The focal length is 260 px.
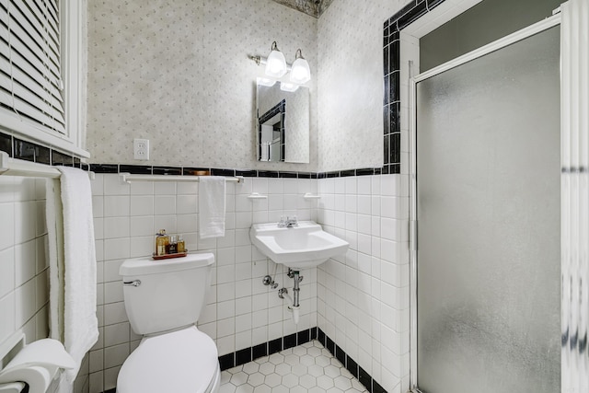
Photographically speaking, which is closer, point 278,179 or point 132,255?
point 132,255

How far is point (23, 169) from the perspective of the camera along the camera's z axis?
21.7 inches

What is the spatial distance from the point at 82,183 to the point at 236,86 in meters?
1.14

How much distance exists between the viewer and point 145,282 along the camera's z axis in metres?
1.30

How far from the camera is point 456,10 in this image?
1161mm

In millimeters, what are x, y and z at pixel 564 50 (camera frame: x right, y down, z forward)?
(853, -462, 808)

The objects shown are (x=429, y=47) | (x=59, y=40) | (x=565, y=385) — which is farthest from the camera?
(x=429, y=47)

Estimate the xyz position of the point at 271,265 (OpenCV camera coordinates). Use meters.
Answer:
(-0.17, 0.49, 1.81)

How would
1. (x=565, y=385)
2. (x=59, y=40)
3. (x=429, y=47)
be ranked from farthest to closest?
(x=429, y=47), (x=59, y=40), (x=565, y=385)

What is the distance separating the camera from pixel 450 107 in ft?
3.96

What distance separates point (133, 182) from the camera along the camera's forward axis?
144cm

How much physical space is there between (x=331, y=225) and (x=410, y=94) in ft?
3.16

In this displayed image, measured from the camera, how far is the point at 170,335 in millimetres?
1274

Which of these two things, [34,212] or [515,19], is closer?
[34,212]

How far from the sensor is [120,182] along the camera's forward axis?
1.42m

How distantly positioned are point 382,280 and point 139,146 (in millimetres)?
1560

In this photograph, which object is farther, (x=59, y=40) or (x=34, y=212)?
(x=59, y=40)

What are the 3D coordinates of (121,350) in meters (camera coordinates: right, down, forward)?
(-0.98, 0.87, 1.44)

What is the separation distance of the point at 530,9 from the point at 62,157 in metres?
1.86

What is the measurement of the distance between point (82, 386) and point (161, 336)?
1.76ft

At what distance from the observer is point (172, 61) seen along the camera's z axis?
1.54m

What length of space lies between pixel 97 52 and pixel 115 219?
0.90 meters

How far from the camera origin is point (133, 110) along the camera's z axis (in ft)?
4.77
